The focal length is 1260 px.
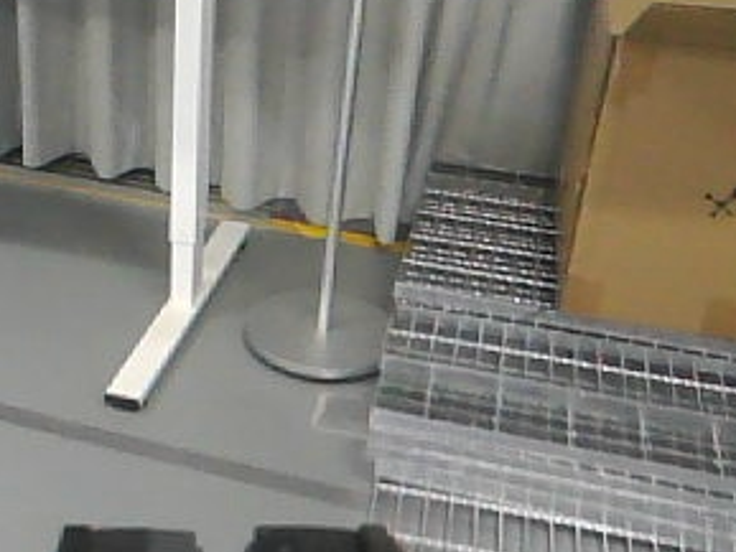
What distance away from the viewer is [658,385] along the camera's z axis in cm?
190.2

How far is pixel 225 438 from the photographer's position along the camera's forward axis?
1.92 m

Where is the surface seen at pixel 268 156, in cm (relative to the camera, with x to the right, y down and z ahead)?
(-20.1, -24.2, 253.7)

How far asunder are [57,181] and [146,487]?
1.01m

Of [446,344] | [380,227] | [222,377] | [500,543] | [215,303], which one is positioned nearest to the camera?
[500,543]

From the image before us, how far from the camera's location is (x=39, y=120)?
256.3cm

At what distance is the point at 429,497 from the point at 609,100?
60.9 centimetres

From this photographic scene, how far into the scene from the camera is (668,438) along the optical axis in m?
1.84

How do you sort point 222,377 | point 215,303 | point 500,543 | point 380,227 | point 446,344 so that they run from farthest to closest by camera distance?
point 380,227
point 215,303
point 222,377
point 446,344
point 500,543

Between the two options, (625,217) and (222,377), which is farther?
(222,377)

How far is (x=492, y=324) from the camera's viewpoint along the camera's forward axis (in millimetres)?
1955

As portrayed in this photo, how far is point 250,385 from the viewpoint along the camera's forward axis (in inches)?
80.69

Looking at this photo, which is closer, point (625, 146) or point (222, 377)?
point (625, 146)

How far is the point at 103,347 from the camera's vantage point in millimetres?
2104

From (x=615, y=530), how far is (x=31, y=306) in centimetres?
105.9

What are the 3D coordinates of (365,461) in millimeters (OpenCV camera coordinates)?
(-5, 282, 1914)

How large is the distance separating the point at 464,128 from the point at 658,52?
79.1 cm

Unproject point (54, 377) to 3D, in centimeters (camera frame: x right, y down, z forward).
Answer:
(-50.9, 16.7, 200.7)

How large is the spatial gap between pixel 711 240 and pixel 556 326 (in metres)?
0.25

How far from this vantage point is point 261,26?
94.42 inches

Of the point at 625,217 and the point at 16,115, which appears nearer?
the point at 625,217

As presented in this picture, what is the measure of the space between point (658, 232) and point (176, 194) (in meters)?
0.76

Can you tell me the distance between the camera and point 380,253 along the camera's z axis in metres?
2.48
